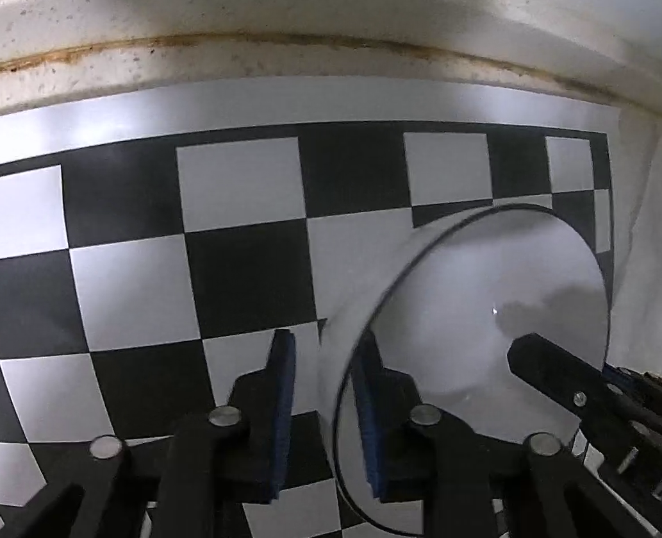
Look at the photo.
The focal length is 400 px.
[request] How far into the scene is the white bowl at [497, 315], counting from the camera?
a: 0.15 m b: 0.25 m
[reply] a
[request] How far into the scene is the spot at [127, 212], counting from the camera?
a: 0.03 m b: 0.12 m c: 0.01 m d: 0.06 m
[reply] b
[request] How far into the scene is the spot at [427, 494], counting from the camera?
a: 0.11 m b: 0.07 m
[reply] b
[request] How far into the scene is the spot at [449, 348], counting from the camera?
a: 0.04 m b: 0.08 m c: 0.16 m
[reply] c
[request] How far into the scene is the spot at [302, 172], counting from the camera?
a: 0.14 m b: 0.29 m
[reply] a
